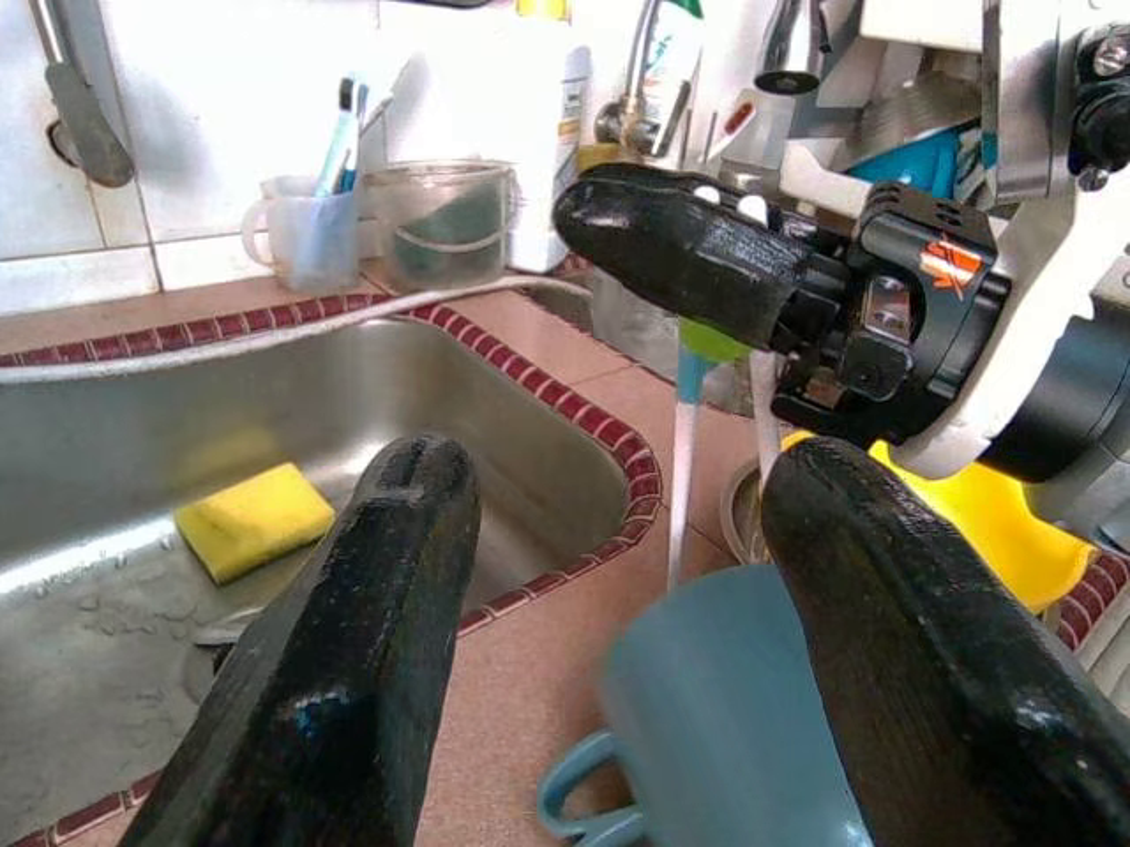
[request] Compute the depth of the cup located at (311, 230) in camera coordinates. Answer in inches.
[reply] approx. 20.7 inches
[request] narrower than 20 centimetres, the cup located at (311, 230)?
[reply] yep
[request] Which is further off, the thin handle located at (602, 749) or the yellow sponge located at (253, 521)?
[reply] the yellow sponge
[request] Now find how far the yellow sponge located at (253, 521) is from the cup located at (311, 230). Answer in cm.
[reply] approx. 22.0 centimetres
